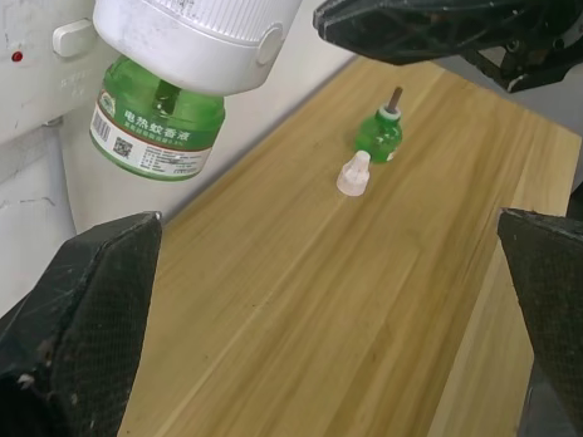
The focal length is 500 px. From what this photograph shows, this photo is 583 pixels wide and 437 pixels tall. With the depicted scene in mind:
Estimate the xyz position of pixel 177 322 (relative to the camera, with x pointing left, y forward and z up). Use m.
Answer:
(0.078, 0.340, -0.070)

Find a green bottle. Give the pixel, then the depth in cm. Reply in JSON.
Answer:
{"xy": [156, 123], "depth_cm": 17.0}

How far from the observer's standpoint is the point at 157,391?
0.308m

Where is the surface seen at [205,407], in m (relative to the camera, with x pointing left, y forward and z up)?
(0.053, 0.307, -0.115)

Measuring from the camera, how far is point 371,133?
1.576 feet

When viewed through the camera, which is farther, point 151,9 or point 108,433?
point 151,9

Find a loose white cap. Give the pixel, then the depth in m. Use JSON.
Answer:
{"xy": [353, 175], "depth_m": 0.443}

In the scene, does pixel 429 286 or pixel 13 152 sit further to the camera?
pixel 429 286

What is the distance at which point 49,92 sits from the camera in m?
0.189

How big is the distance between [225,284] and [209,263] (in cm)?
2.2

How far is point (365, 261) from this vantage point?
40.2 centimetres

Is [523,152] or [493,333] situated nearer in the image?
[493,333]

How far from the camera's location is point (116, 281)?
7.7 cm

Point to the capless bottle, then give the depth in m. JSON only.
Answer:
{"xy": [378, 134], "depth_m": 0.477}

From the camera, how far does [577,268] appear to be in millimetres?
77

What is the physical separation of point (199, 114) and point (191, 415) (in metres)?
0.204

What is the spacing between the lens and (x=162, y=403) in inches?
11.97

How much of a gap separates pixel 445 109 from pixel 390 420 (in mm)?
384

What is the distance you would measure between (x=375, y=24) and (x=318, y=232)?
28.7 cm

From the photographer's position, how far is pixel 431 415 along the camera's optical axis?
0.331 metres
